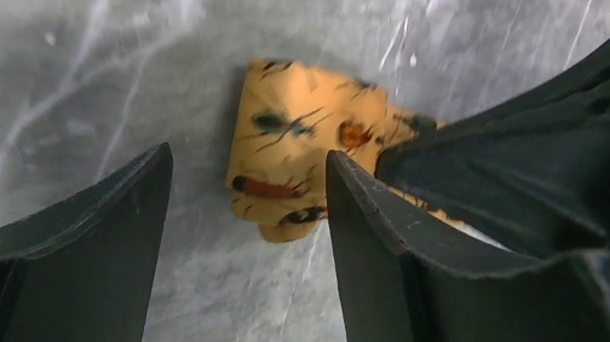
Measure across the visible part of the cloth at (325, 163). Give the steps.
True size ≈ 6.1 cm
Edge pixels: (306, 235), (349, 76)
Apparent size = √((349 - 306)² + (235 - 76)²) = 165 px
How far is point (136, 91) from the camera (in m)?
0.159
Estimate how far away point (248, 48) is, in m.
0.181
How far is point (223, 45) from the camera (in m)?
0.175
